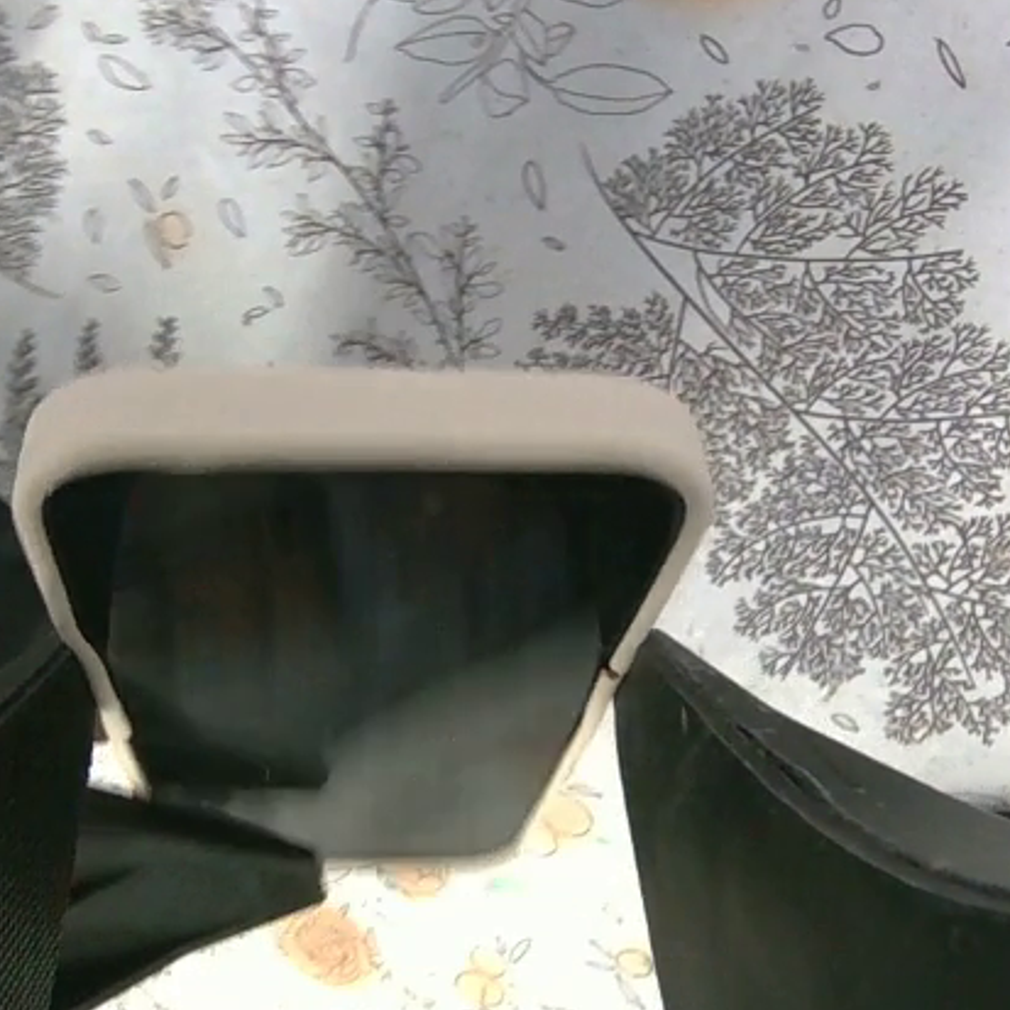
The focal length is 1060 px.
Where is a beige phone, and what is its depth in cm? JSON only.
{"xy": [360, 556], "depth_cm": 11.0}
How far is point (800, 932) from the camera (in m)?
0.073
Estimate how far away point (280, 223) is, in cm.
21.5
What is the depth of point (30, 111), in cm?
22.4
